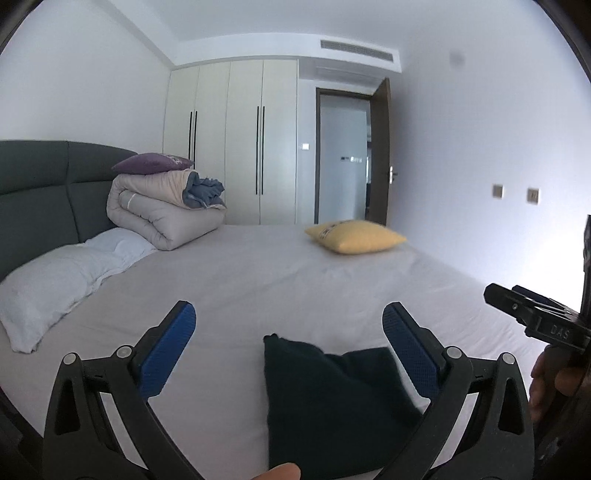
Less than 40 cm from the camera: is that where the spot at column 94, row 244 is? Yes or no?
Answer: No
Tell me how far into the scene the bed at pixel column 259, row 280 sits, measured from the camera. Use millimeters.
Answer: 777 mm
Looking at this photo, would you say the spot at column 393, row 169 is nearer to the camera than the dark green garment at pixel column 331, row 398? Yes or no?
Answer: No
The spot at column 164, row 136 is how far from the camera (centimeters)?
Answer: 205.3 cm
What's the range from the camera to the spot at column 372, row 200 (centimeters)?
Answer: 276.4 cm
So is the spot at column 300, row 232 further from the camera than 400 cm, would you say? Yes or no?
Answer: No
